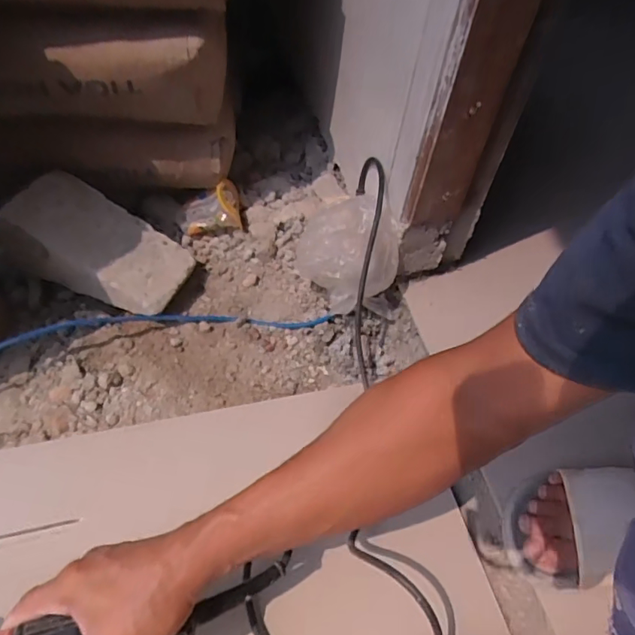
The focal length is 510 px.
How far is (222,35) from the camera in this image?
586 millimetres

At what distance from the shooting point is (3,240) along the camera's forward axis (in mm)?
631

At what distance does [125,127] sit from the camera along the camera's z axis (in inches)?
24.24

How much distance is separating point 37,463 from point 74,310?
0.720ft

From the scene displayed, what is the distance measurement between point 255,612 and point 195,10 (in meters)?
0.592

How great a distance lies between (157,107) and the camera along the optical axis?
59.9cm

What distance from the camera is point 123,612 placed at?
31.9 centimetres

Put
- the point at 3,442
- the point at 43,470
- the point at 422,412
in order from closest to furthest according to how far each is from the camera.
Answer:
the point at 422,412
the point at 43,470
the point at 3,442

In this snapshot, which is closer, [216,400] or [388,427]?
[388,427]

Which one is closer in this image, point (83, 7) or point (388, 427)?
point (388, 427)

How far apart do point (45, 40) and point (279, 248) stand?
33.8cm

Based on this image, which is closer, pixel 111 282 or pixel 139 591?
pixel 139 591

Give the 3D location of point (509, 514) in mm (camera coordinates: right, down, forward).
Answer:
(195, 199, 508)

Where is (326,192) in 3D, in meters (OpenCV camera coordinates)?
(0.014, -0.185, 0.750)

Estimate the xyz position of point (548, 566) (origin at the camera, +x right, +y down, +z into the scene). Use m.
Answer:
(0.217, 0.234, 0.471)

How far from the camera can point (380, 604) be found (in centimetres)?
46.7

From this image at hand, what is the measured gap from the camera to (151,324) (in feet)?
2.116

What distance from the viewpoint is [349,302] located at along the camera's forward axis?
630 mm

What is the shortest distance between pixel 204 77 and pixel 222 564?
505mm

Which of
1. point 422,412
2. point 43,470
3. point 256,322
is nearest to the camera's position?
point 422,412

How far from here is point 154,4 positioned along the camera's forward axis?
53.1cm

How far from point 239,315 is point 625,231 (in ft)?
1.647

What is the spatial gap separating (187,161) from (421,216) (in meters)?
0.316
